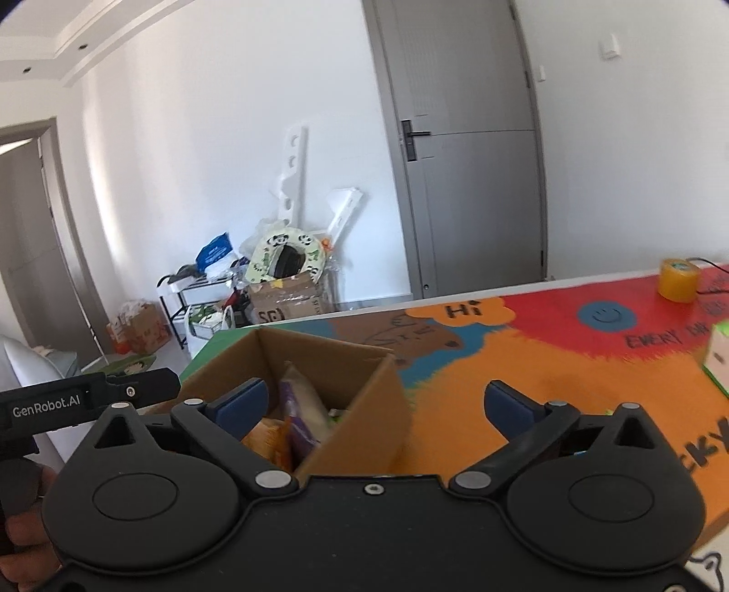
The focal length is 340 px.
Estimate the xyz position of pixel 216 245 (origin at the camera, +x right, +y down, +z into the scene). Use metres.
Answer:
(-0.951, -0.330, 1.881)

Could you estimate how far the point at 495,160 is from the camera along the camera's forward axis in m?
1.688

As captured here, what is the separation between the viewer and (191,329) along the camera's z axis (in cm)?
171.8

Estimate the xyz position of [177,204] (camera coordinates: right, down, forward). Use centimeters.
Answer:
(-125.9, -61.2, 185.5)

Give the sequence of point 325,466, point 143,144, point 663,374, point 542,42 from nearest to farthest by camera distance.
point 325,466, point 663,374, point 542,42, point 143,144

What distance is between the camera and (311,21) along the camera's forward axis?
1388 mm

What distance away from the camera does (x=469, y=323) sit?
0.465 meters

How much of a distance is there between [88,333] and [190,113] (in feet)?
6.188

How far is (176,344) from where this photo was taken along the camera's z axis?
2.143m

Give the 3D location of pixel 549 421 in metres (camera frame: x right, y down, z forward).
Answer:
(0.046, 0.032, 0.077)

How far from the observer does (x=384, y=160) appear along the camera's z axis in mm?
1723

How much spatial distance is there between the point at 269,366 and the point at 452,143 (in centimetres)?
169.4

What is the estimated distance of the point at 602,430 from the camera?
67 mm

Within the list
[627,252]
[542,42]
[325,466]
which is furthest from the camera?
[542,42]

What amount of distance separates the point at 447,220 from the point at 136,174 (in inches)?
80.36

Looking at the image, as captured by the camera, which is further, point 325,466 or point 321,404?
point 321,404

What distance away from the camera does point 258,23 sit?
1380 mm

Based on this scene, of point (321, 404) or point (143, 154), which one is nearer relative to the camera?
point (321, 404)

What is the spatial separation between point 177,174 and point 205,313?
2.984 feet

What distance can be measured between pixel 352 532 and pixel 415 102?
1.894 metres

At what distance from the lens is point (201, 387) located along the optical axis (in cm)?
26.5

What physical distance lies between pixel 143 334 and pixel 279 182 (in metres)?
1.471

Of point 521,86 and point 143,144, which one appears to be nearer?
point 521,86
